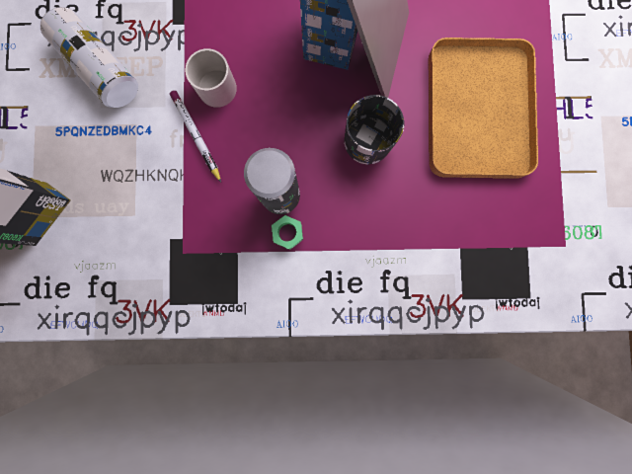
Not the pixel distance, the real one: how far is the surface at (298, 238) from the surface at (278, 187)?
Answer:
About 12.3 cm
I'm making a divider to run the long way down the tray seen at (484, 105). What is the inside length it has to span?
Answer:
About 18.5 cm
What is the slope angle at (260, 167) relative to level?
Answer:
About 0 degrees
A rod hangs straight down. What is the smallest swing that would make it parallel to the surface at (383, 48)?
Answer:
About 20 degrees
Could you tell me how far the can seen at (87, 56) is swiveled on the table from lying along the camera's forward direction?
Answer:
About 42 degrees
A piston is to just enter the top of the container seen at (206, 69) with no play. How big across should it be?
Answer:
About 5.0 cm
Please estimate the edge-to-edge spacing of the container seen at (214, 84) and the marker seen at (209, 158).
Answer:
About 2.4 cm
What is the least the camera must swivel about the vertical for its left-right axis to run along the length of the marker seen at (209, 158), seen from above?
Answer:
About 61 degrees
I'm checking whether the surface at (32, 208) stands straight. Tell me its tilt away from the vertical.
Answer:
About 0 degrees
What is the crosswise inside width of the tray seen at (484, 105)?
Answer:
About 13.7 cm
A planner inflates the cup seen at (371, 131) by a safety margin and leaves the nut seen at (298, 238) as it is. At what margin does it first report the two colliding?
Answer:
About 11.4 cm
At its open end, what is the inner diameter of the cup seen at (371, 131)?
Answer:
About 6.7 cm
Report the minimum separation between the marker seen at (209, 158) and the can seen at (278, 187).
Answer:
About 5.6 cm
